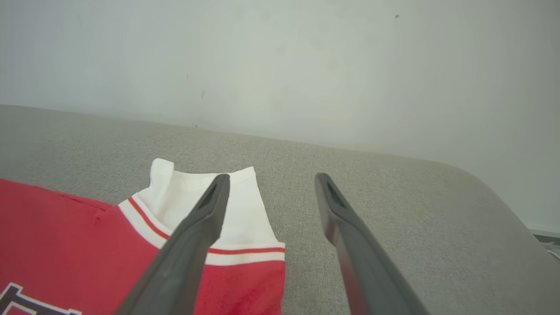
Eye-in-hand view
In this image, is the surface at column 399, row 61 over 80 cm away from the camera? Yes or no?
No
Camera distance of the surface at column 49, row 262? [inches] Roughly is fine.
Approx. 6 in
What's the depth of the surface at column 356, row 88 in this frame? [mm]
Approx. 444 mm
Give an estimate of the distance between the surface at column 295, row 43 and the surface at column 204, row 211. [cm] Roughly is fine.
Approx. 41 cm
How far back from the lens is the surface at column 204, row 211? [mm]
Approx. 82 mm
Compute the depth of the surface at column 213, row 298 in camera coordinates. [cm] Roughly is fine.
Approx. 15 cm
